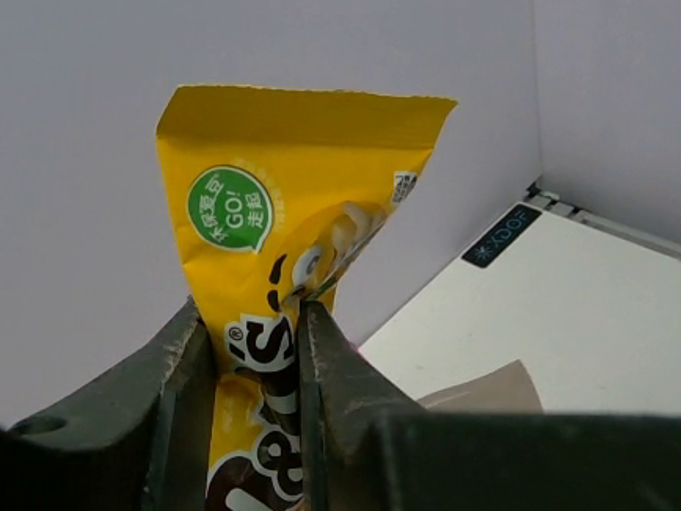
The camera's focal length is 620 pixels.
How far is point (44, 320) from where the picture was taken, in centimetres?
Estimated at 42.2 centimetres.
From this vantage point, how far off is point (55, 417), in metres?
Maybe 0.074 metres.
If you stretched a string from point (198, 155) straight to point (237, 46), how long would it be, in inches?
They're about 14.1 inches apart.
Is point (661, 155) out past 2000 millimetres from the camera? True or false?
False.
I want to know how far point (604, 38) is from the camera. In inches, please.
That's 24.2 inches.
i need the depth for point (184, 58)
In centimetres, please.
Close to 41.8 centimetres.
